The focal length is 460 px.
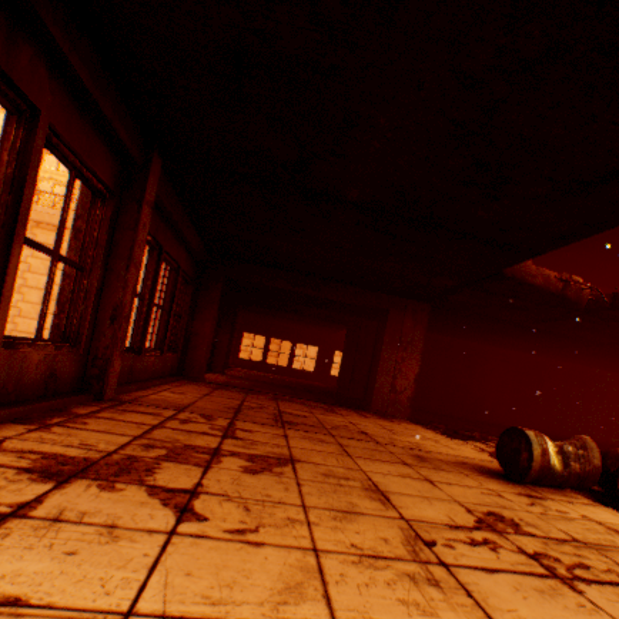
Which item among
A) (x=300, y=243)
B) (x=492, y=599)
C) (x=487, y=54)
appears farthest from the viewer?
(x=300, y=243)

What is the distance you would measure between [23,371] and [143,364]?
3.30 meters

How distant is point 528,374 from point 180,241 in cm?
1306

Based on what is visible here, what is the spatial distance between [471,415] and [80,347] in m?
13.6

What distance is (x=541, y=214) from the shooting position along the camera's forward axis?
4.50 meters

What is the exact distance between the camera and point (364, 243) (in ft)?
22.3

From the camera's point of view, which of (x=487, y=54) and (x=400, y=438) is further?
(x=400, y=438)

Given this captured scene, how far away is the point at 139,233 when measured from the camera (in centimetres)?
498

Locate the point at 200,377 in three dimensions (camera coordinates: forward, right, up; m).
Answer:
(9.69, -2.23, -1.46)

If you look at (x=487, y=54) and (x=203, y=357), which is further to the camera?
(x=203, y=357)

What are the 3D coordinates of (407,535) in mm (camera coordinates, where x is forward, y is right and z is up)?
(2066, 475, -1100)

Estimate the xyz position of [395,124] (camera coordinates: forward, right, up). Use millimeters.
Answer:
(3615, 677, 1383)

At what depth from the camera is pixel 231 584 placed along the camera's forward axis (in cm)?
137

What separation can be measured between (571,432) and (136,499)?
17382 millimetres

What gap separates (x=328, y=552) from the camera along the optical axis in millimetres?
1726

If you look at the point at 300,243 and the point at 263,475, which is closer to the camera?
the point at 263,475

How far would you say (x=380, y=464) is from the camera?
3806 mm

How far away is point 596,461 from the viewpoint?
13.1 feet

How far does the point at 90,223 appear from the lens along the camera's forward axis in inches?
186

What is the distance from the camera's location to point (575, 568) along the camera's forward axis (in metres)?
1.95

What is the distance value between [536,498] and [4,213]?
14.2 ft

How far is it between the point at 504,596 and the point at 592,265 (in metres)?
15.4

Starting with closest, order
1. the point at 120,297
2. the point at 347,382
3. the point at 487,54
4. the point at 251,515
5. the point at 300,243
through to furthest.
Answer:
the point at 251,515 → the point at 487,54 → the point at 120,297 → the point at 300,243 → the point at 347,382
